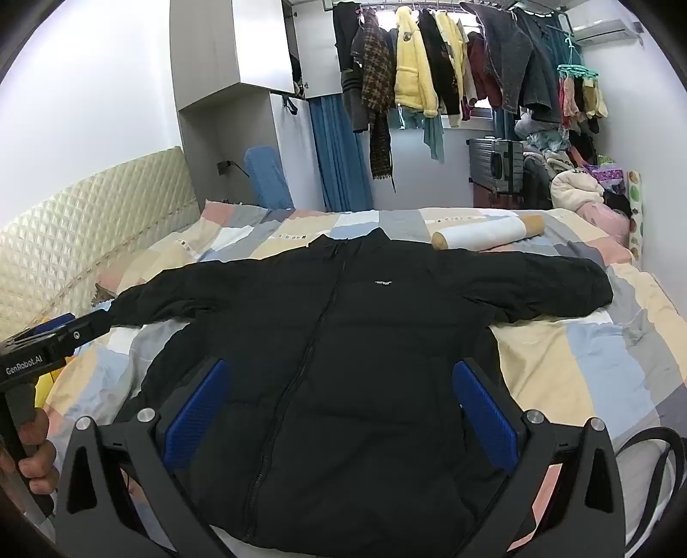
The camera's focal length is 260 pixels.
[INFO] distance between the suitcase located at (494,163) and the white roll located at (485,234): 135.6 cm.
[INFO] straight-line distance the point at (296,448) to the point at (433,467): 14.1 cm.
[INFO] camera-to-point at (396,474) distance: 20.0 cm.
[INFO] the point at (243,174) z-depth: 161.2 cm.
[INFO] camera-to-suitcase located at (494,163) distance: 152.6 cm.
